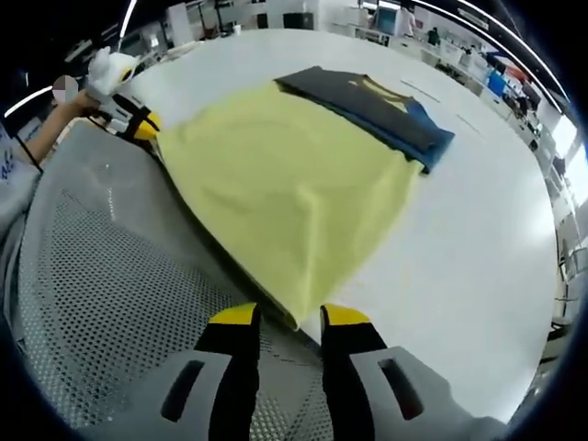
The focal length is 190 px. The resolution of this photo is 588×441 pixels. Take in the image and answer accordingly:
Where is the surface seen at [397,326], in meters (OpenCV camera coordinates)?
(0.092, 0.090, 0.132)

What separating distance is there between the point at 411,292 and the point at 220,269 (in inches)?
6.99

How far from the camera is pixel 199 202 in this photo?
0.643ft

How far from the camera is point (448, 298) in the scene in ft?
0.444

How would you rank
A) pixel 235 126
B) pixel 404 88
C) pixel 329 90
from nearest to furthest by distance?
pixel 235 126, pixel 329 90, pixel 404 88

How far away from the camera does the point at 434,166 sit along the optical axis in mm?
210

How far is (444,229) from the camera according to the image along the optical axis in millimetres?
169

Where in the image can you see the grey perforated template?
[101,266]

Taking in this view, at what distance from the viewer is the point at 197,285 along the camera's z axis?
161mm

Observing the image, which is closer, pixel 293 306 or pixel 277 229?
pixel 293 306

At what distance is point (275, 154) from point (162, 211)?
0.155 meters

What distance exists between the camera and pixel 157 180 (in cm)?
22.7

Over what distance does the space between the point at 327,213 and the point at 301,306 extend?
0.085 meters

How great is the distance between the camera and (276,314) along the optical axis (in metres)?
0.149

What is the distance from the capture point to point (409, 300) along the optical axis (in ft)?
0.462

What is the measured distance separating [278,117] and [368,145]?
13.6 cm

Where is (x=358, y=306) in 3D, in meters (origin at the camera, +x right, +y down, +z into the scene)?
(0.056, 0.070, 0.144)

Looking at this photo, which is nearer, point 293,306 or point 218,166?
point 293,306
